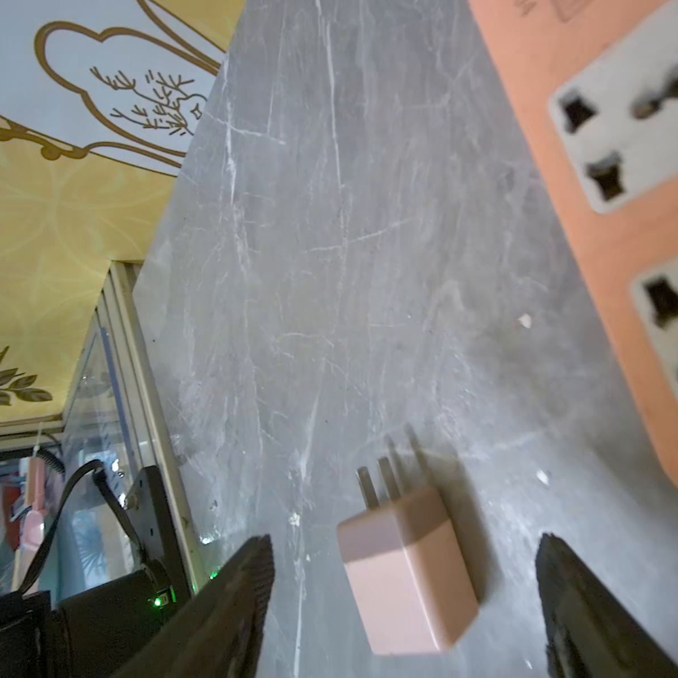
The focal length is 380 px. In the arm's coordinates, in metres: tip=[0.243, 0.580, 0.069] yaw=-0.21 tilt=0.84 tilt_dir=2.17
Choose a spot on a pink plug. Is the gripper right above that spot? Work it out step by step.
Pink plug: pixel (406, 579)
Going straight down, the gripper lands at: (489, 503)
Error right in the picture ≈ -0.019 m
Error up in the picture ≈ -0.021 m
Picture right, in the arm's axes = (cos(yaw), sin(yaw)) = (cos(-0.21), sin(-0.21)) = (0.978, -0.208)
Picture up, in the arm's axes = (-sin(yaw), cos(yaw)) = (0.208, 0.978)
Move = error right × picture right + error up × picture up = -0.019 × (0.978, -0.208) + (-0.021) × (0.208, 0.978) = (-0.023, -0.017) m
New position = tip + move = (0.243, 0.580) + (-0.023, -0.017) = (0.220, 0.563) m
Length of the move = √((-0.023)² + (-0.017)²) = 0.029 m
Lined up (within 0.02 m)? 0.029 ≥ 0.02, so no
